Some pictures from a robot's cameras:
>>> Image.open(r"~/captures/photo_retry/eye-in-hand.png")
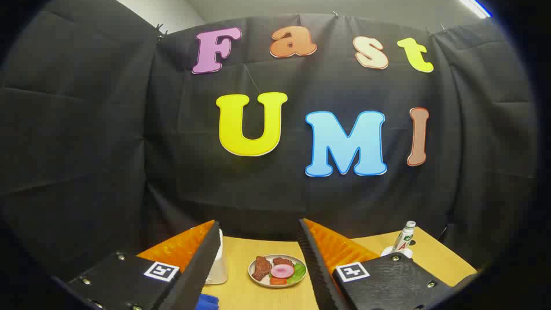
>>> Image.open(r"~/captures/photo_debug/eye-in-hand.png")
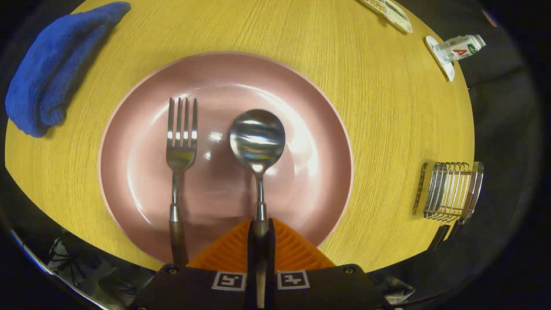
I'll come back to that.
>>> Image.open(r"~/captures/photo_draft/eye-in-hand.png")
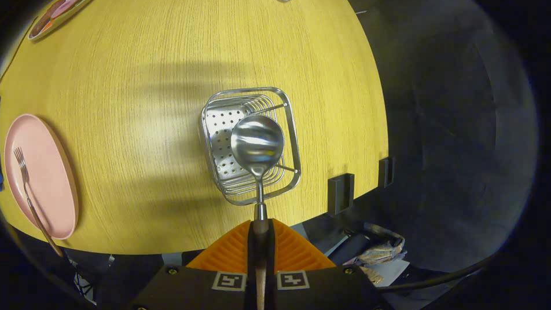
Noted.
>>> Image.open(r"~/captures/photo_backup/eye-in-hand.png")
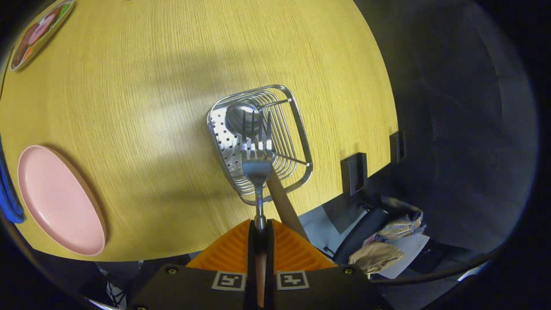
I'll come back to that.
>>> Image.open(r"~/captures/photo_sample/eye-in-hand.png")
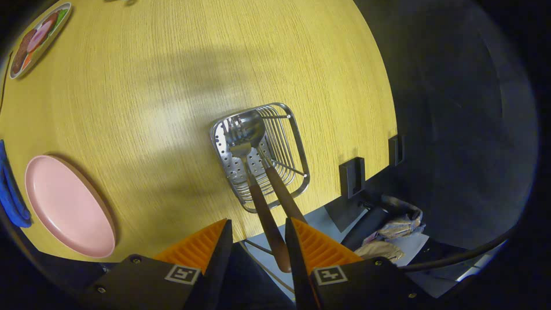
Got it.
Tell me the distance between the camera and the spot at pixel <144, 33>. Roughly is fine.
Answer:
0.17 m
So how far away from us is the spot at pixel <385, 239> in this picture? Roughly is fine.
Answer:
0.93 m
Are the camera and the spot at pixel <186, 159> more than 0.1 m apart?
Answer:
yes
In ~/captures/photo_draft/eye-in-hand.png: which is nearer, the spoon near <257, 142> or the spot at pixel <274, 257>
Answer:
the spot at pixel <274, 257>
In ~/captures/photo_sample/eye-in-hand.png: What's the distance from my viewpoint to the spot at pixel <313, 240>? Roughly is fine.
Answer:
0.11 m
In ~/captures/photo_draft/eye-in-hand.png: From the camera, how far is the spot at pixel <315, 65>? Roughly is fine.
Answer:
0.31 m
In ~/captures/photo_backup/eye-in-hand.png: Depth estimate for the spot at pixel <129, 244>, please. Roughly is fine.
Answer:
0.20 m
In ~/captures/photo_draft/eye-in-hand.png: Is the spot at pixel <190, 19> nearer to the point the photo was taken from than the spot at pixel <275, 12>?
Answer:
yes
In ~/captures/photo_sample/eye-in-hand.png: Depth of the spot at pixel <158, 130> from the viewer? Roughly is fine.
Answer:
0.22 m
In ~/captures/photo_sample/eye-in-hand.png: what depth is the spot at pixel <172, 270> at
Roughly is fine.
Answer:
0.06 m
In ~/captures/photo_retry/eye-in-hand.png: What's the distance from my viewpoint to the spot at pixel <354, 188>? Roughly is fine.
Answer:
0.78 m
